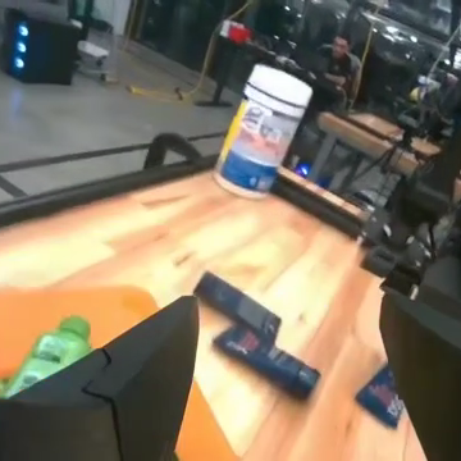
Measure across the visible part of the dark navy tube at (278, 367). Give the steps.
Actual size ≈ 10.2 cm
Endpoints: (221, 333), (313, 388)
Size in the image = √((313 - 221)² + (388 - 333)²) = 107 px
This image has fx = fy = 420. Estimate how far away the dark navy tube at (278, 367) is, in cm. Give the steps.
Depth = focal length × actual size / size in the image = 420 × 10.2 / 107 = 40.0 cm
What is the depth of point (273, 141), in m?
0.701
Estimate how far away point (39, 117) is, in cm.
296.0
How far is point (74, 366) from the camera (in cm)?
6.7
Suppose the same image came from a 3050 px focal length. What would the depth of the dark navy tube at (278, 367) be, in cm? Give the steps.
Depth = focal length × actual size / size in the image = 3050 × 10.2 / 107 = 290.7 cm
